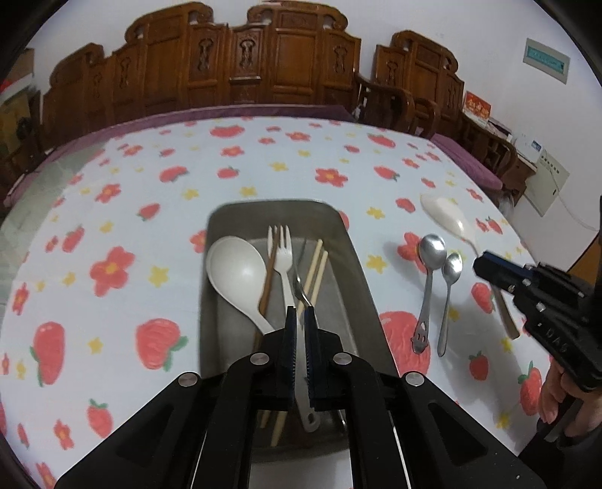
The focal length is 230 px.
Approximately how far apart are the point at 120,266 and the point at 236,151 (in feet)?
0.938

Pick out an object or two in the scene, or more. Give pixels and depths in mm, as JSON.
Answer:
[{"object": "white plastic fork", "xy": [280, 256], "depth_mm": 232}, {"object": "steel fork", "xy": [301, 290], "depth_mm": 216}, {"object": "large white ladle", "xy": [233, 269], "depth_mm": 192}, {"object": "metal tray", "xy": [358, 272], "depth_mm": 180}]

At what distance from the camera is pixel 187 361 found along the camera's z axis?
162mm

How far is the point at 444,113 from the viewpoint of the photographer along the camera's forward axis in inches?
43.05

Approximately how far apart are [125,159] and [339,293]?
1.623 feet

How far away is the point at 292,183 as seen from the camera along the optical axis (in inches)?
13.12

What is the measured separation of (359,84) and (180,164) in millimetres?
1073

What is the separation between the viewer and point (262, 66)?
34.20 inches

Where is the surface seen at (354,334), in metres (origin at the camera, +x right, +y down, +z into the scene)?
(0.048, 0.069, 0.192)

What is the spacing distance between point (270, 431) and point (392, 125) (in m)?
0.922

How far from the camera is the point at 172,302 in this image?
19.4cm

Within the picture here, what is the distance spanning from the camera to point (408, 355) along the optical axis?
0.188 meters

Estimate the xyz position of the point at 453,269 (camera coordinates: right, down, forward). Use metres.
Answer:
(0.193, 0.018, 0.245)

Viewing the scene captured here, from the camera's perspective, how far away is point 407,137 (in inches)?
23.34

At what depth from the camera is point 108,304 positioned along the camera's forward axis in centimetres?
17.6

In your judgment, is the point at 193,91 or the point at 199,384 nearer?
the point at 199,384

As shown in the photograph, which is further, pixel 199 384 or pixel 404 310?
pixel 404 310

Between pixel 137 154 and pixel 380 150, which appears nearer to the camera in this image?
pixel 137 154
